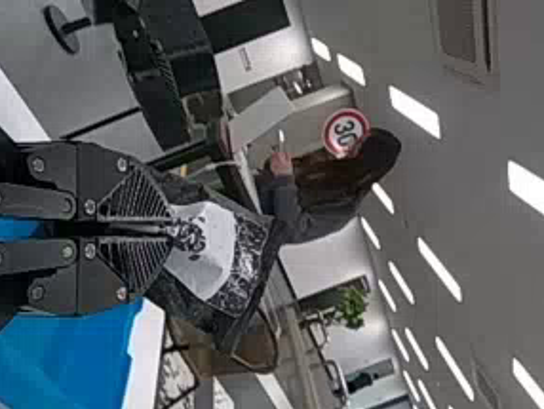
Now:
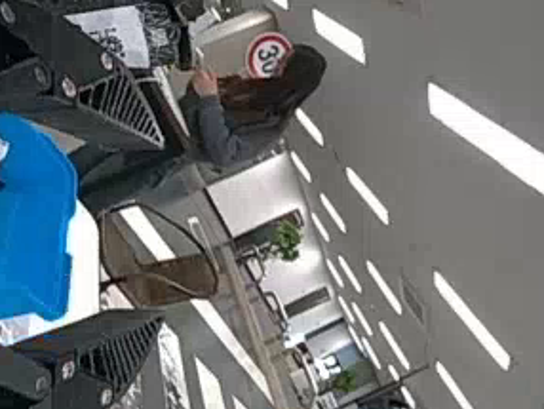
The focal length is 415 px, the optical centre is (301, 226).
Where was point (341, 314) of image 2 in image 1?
[405, 391]
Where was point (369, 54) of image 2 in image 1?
[446, 129]
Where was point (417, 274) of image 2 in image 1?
[492, 359]
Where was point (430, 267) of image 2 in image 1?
[509, 353]
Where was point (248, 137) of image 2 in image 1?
[320, 216]
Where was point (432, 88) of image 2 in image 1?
[512, 165]
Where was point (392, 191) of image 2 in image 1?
[467, 266]
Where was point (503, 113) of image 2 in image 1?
out of view
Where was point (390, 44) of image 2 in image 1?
[468, 121]
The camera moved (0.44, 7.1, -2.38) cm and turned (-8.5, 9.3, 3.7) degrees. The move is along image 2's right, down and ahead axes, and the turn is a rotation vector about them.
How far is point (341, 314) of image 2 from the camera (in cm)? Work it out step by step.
In image 1: (405, 391)
Lens distortion: small
With the camera's turn undone = (405, 391) rotated by (8.5, -9.3, -3.7) degrees = (340, 315)
Shift in x = 340 − 341 = -1 px, too small to triangulate
Depth by eye ≈ 1049.7 cm
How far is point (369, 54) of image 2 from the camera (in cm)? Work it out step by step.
In image 1: (446, 129)
Lens distortion: small
With the camera's turn undone = (446, 129) rotated by (8.5, -9.3, -3.7) degrees = (370, 60)
Shift in y = 60 − 54 = 6 px, too small to triangulate
Depth by eye ≈ 398.2 cm
